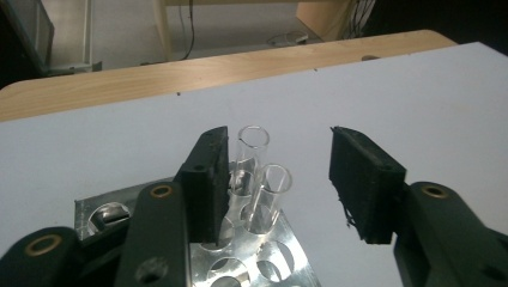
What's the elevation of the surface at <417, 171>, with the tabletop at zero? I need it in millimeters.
0
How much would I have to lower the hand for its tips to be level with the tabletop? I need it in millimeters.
120
